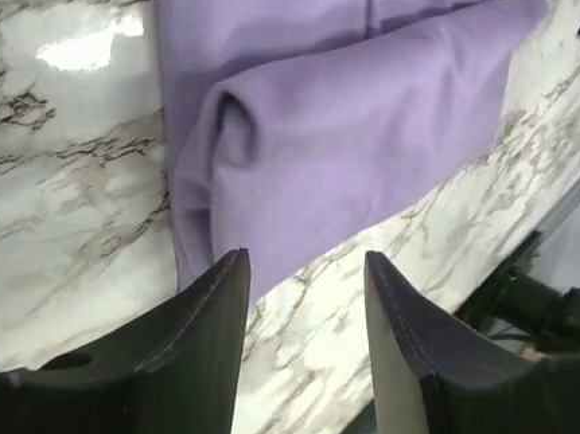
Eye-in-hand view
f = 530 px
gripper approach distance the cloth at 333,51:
0.087 m
